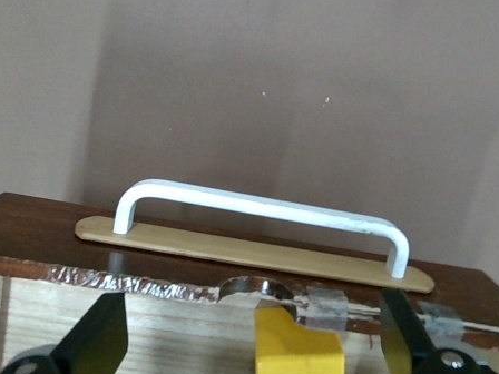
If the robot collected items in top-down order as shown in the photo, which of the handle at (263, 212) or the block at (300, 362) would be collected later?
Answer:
The block.
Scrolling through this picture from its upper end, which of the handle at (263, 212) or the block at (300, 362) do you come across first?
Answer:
The handle.
